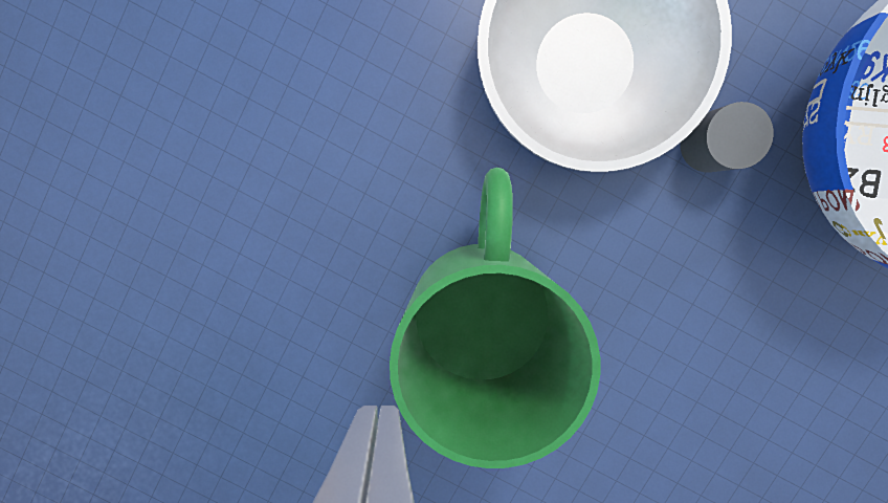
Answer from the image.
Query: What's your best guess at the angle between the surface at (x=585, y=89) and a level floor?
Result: 0°
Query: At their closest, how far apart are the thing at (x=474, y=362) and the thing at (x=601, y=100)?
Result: 2cm
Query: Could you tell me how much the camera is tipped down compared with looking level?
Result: 84°
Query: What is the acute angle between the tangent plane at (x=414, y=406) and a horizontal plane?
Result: 90°
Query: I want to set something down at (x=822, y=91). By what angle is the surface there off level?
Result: 79°
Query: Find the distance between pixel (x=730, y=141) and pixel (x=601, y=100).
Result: 6cm
